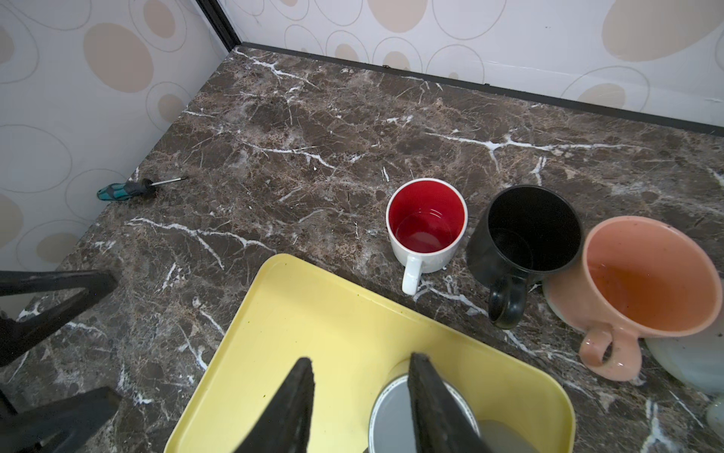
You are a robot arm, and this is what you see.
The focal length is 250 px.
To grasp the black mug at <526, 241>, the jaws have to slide right.
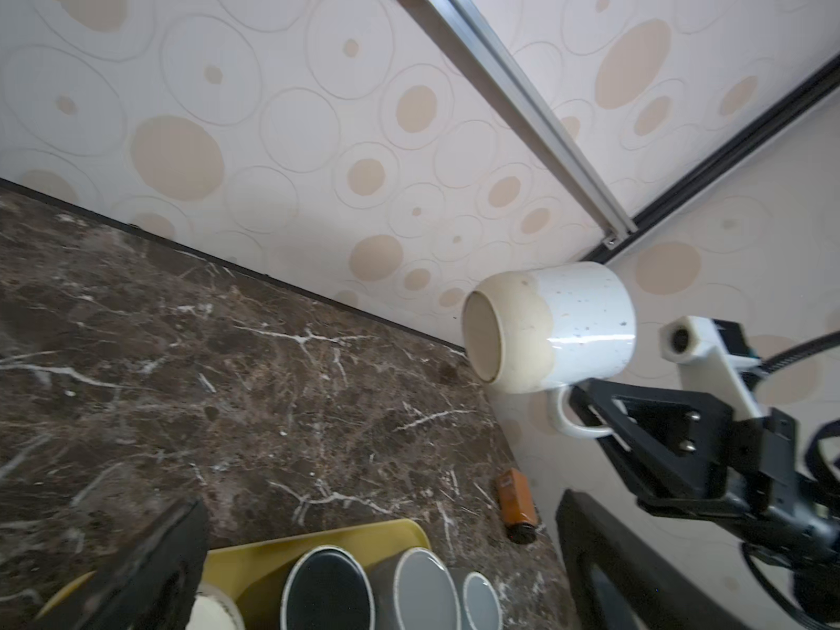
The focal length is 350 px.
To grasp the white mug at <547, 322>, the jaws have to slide right.
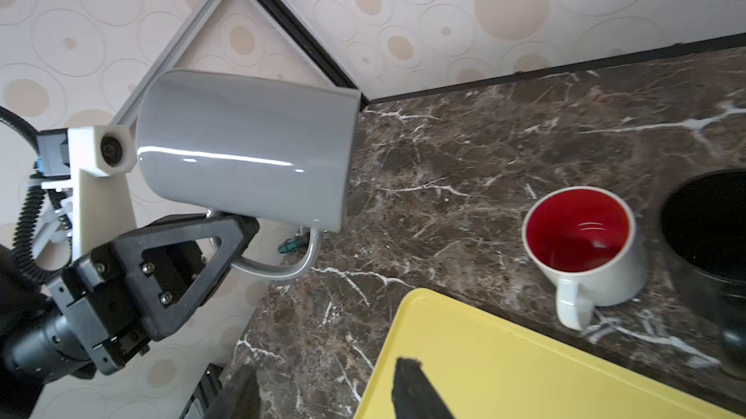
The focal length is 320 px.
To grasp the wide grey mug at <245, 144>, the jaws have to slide left.
